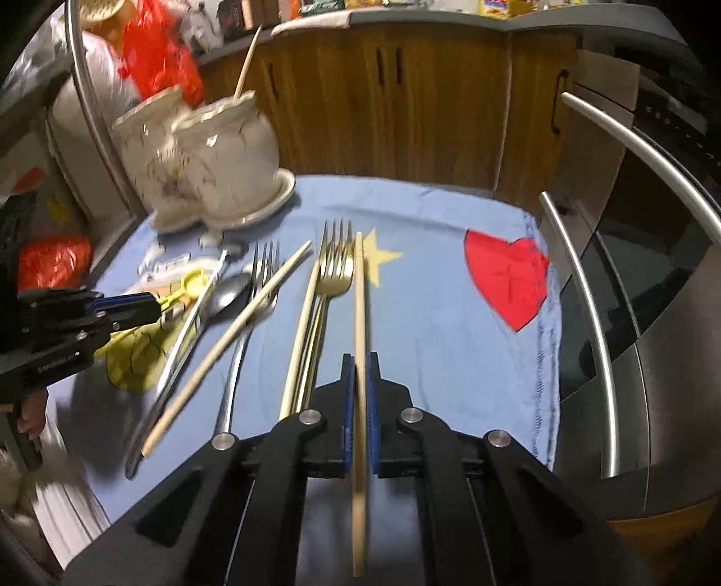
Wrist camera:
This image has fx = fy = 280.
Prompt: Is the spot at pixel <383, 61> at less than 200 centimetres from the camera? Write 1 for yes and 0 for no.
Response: 1

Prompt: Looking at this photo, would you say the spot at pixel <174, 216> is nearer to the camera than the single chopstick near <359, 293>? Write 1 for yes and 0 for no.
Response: 0

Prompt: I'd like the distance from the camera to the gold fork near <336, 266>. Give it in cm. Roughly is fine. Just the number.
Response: 20

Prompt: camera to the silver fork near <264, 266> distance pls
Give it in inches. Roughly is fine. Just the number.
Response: 8

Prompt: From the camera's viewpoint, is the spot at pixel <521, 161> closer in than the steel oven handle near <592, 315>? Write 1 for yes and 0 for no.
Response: 0

